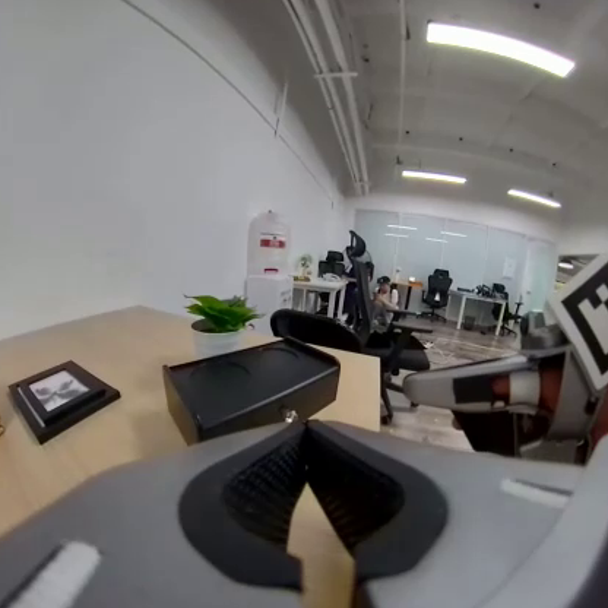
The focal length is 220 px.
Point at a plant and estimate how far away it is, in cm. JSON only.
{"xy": [230, 314], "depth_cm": 39.7}
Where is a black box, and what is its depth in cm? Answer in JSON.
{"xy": [221, 395], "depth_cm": 25.3}
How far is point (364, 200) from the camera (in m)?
4.532
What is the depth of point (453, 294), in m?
3.942
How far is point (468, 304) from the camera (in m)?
3.883
